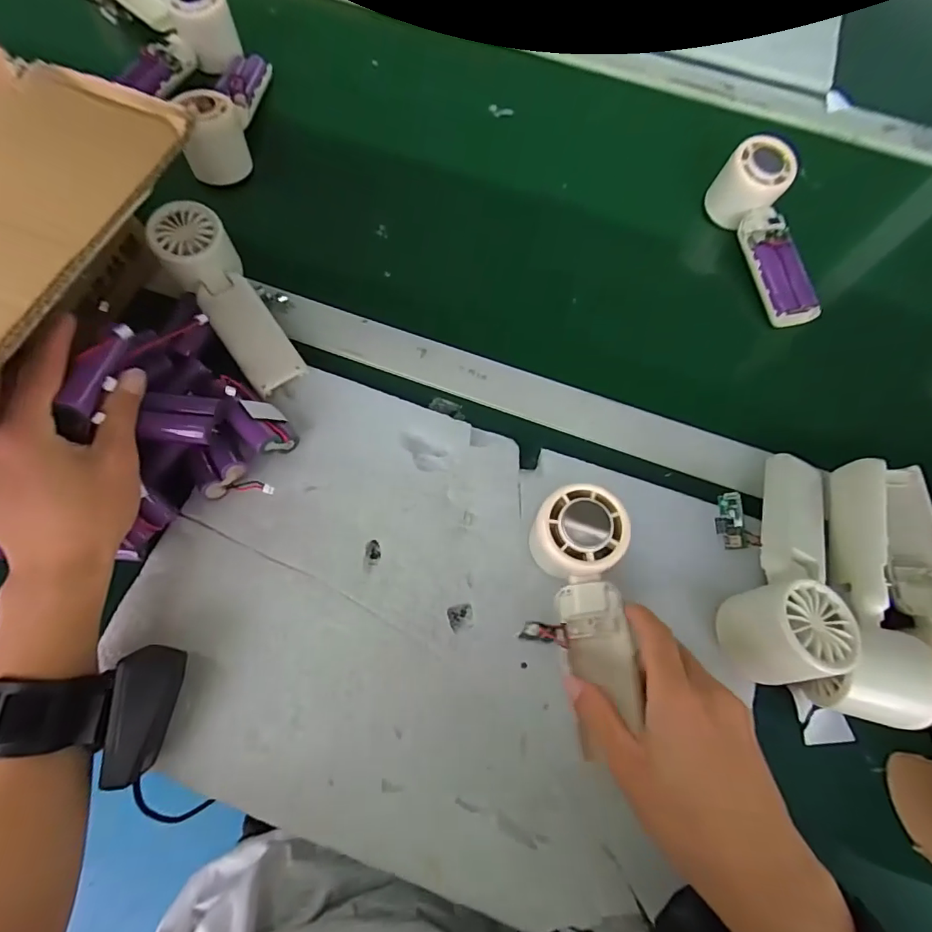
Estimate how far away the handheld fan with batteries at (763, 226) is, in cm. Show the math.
Edges: (749, 136), (780, 329)
Physical size ≈ 17.1 cm
Size in pixels = √((780 - 749)² + (329 - 136)²) = 195 px
Focal length ≈ 490 px
Depth = focal length · physical size / size in pixels = 490 · 17.1 / 195 = 43.0 cm
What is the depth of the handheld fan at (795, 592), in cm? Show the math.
Edges: (767, 458), (821, 679)
Physical size ≈ 15.1 cm
Size in pixels = √((821 - 767)² + (679 - 458)²) = 228 px
Depth = focal length · physical size / size in pixels = 490 · 15.1 / 228 = 32.5 cm
